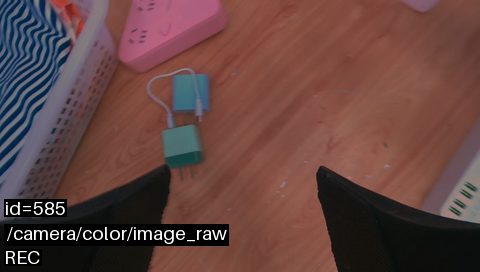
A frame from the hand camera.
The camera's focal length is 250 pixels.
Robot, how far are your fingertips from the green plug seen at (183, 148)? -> Roughly 14.2 centimeters.
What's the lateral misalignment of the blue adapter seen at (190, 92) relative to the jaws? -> Left by 6.4 centimeters.
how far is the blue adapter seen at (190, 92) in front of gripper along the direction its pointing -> Roughly 13.8 centimeters.
